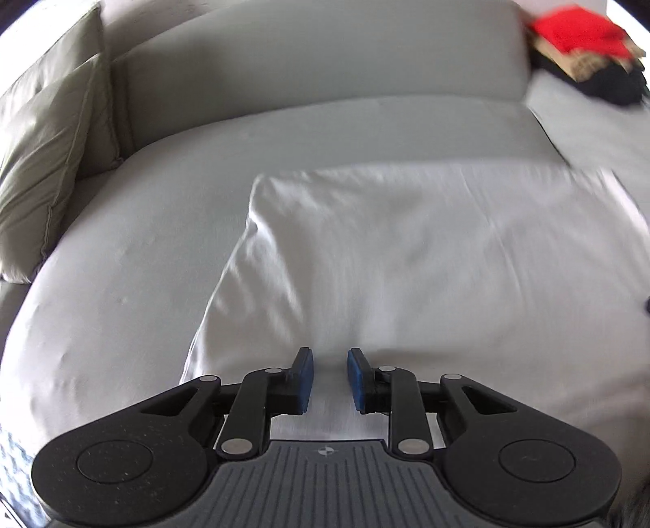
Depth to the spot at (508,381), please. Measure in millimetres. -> Close to 136 millimetres.
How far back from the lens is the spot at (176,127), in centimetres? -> 50.2 centimetres.
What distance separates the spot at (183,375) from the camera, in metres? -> 0.164 metres, roughly.
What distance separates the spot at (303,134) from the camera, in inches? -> About 14.3 inches.
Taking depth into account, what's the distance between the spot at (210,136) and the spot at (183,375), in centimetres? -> Roughly 41.4 centimetres.
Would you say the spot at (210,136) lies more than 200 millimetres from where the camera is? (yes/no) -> Yes.
